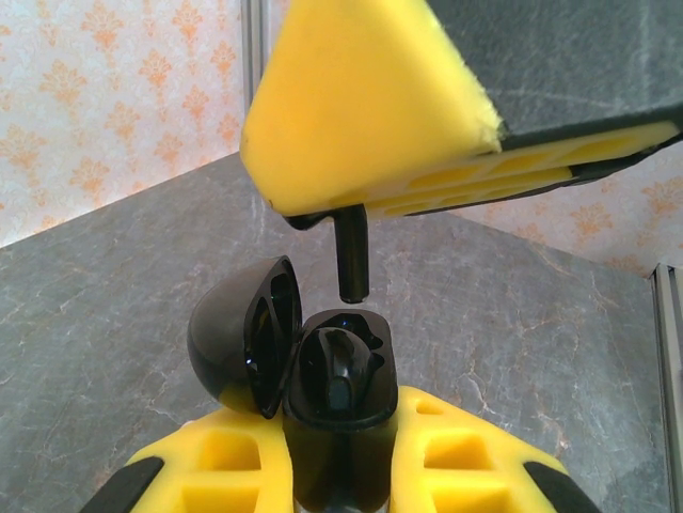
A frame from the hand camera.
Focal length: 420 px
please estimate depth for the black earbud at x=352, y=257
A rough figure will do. 76 mm
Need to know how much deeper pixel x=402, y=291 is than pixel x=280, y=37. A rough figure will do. 442 mm
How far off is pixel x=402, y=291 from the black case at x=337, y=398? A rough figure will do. 441 mm
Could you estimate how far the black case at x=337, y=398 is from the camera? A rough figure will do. 66 mm
